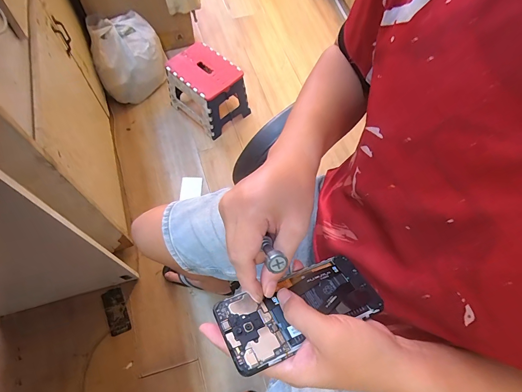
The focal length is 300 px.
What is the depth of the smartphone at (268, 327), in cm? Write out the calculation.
Edges: (226, 345), (363, 276)
Physical size parallel to the image plane: about 15.0 cm
Size in pixels = sqrt((363 - 226)^2 + (345 - 276)^2) = 153 px
Distance from the camera = focal length * physical size / size in pixels = 300 * 15.0 / 153 = 29.4 cm
